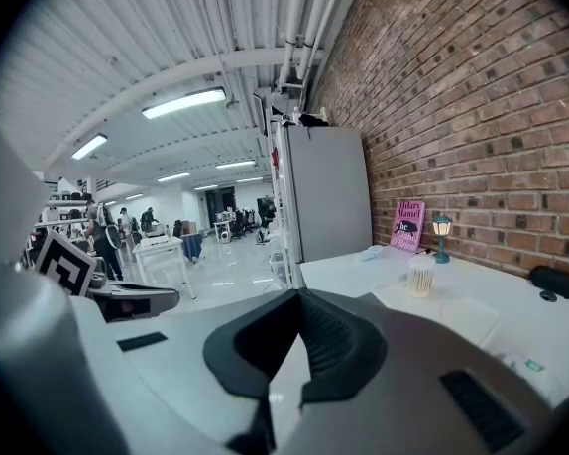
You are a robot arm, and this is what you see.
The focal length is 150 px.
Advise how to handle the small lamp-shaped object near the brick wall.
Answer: Grip it gently around its post and keep it upright, so the lantern top isn't squeezed or knocked over.
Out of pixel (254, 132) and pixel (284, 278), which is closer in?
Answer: Pixel (284, 278)
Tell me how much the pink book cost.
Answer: I can't tell what the pink book cost from this photo.
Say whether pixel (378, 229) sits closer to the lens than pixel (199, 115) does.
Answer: Yes
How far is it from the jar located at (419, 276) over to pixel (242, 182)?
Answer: 13.6 feet
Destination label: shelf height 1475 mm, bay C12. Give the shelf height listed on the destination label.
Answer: The shelf height listed is 1475 mm.
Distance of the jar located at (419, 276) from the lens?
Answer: 0.7 feet
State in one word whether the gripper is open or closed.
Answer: Open
